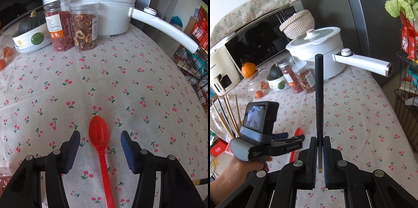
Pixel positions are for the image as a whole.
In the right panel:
Prompt: Camera distance of the white pot at <316, 48>?
Response: 0.377 m

Prompt: Which one's further back, the spot at <394, 152> or the thin black stick at <319, 96>?
Response: The spot at <394, 152>

Prompt: How far is the spot at <372, 142> from where the picture was taken?
Response: 0.255 m

Prompt: What depth does the camera see the spot at <332, 152> at?
Response: 0.088 m

Prompt: Nearer to camera: the spot at <260, 121>, or the spot at <321, 140>?
Response: The spot at <321, 140>

Prompt: the depth at the spot at <249, 20>?
Response: 0.446 m

Prompt: distance camera the spot at <393, 34>
Response: 0.540 m

Prompt: Distance between the white pot at <316, 48> and the thin black stick at <319, 96> please
Response: 0.342 m

